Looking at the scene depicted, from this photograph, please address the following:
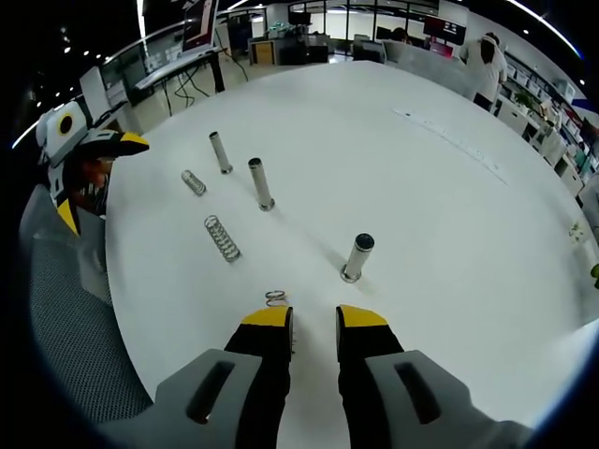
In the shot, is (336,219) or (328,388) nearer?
(328,388)

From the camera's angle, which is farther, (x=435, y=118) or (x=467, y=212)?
(x=435, y=118)

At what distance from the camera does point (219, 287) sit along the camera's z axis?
152mm

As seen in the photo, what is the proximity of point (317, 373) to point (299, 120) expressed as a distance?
34.8 cm

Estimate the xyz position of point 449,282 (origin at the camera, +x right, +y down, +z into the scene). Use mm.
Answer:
(131, 56, 143)

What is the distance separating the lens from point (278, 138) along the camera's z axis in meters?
0.277

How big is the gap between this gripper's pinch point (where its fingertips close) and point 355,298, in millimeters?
38

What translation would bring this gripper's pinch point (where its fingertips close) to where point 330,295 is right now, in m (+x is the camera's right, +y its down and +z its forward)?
(0.014, -0.004, 0.021)

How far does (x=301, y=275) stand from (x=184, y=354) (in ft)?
0.419

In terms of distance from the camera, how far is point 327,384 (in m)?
0.106

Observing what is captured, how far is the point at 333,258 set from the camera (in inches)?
6.49

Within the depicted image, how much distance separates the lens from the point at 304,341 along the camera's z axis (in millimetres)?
126

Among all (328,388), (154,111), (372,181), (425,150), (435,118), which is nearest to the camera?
(328,388)

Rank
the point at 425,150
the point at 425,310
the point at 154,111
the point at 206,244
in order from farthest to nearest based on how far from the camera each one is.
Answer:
the point at 154,111, the point at 425,150, the point at 206,244, the point at 425,310

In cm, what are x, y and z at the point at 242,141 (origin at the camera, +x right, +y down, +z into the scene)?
(-10.0, -12.3, 27.9)

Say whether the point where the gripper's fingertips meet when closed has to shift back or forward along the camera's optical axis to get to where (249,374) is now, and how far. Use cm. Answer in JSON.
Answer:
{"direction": "back", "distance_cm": 7.4}

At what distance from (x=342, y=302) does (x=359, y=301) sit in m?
0.014

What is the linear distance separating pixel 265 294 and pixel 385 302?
3.78 inches

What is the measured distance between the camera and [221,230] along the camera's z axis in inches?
7.05

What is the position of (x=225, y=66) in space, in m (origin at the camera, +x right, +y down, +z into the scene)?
(-2.100, -3.934, 3.591)

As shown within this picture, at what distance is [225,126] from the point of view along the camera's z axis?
31.9 centimetres

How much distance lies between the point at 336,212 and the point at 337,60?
524.6 cm

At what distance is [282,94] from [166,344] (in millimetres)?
503

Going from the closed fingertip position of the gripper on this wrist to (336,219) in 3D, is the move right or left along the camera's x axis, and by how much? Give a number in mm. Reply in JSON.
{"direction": "right", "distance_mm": 24}

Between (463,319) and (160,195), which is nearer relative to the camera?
(463,319)

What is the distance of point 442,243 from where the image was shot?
0.546 feet

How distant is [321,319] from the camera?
0.136 meters
